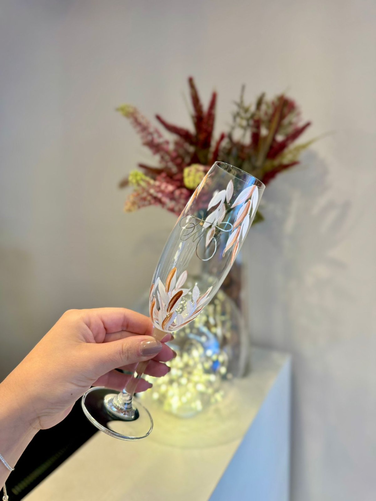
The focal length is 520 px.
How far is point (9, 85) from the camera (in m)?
0.407
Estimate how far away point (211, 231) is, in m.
0.360
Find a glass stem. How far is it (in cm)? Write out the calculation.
Location: (134, 379)
Opposite edges: (119, 408), (161, 330)
Apparent span = √((161 − 119)² + (408 − 330)²) = 89 px
True span ≈ 6.6 cm
Distance from the camera = focal length × true span / apparent span = 520 × 6.6 / 89 = 38.6 cm
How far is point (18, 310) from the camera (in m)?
0.432
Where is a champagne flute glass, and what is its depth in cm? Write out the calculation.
Location: (168, 292)
Opposite edges: (106, 432), (240, 170)
Apparent span = √((240 − 106)² + (432 − 170)²) = 294 px
True span ≈ 20.6 cm
Distance from the camera = focal length × true span / apparent span = 520 × 20.6 / 294 = 36.4 cm
